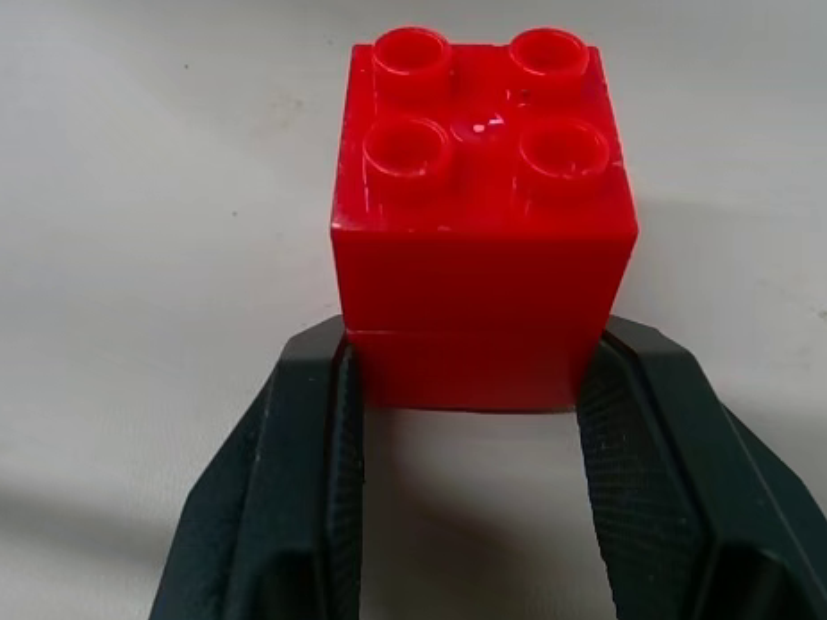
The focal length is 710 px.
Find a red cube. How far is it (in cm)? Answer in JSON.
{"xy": [483, 226], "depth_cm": 7.1}
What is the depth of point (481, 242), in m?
0.071
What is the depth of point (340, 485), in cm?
6.5
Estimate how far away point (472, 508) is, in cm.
9.1
